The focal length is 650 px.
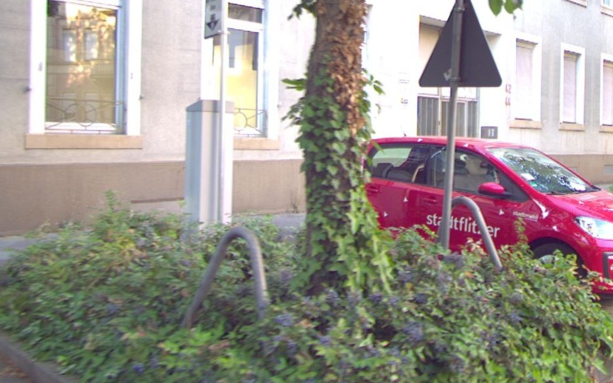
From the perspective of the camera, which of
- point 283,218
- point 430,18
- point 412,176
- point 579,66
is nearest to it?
point 412,176

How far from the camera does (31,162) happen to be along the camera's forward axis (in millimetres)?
8293

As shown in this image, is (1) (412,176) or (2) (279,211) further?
(2) (279,211)

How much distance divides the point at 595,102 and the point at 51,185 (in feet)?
50.3

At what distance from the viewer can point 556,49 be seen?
54.4 ft

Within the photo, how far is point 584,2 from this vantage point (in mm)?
17480

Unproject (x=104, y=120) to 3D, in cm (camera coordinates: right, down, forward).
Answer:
(-271, -93, 907)

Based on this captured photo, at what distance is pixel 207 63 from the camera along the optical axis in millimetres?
9814

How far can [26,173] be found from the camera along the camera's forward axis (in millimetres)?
8236

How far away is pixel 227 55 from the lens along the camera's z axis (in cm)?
668

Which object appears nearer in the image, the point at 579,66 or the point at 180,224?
the point at 180,224

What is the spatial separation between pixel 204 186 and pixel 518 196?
3115 mm

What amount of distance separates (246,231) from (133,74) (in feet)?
13.4

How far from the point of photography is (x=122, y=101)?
922 cm

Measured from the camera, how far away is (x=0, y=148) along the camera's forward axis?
8107 millimetres

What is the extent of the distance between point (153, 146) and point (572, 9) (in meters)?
12.8

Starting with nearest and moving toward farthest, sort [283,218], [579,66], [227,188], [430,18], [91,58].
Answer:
[227,188], [91,58], [283,218], [430,18], [579,66]

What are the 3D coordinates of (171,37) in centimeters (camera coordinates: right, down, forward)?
(-192, -212, 939)

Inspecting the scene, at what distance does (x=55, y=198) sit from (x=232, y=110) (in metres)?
2.96

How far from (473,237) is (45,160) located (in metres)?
5.35

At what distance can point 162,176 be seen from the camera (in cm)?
941

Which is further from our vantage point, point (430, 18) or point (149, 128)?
point (430, 18)

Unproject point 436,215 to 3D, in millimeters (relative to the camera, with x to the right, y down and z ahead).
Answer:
(1333, 235, 6639)
